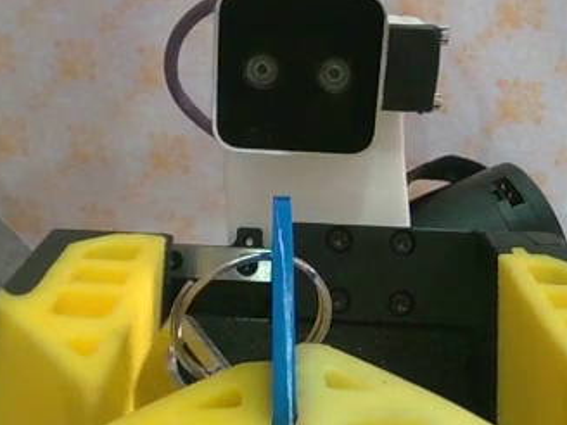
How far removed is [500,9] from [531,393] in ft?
1.927

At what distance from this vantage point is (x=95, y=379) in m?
0.097

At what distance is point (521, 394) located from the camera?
0.441ft

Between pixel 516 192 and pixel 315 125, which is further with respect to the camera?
pixel 516 192

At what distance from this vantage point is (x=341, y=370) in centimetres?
8.6

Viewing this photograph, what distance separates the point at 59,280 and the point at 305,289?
0.064 m

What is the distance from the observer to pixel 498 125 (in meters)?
0.680

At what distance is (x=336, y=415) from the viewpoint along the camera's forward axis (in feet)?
0.247

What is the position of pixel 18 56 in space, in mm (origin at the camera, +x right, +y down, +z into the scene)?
(-296, -174, 741)

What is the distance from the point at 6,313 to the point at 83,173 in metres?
0.688

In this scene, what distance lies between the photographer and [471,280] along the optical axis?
0.558 ft

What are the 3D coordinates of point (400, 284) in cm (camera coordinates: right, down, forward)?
(2.9, 1.7, 17.1)

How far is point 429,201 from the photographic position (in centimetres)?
26.5

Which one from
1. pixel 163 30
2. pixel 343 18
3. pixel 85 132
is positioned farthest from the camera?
pixel 85 132

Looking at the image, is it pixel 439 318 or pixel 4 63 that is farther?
pixel 4 63

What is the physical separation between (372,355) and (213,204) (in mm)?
597

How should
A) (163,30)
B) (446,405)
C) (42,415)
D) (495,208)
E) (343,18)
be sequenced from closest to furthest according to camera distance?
(446,405)
(42,415)
(343,18)
(495,208)
(163,30)

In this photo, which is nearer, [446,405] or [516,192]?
[446,405]

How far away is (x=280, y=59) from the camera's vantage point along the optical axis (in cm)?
16.9

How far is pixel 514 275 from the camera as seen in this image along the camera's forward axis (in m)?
0.142

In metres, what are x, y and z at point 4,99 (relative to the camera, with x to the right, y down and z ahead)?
(-0.317, -0.129, 0.760)

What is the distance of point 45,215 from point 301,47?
691 mm
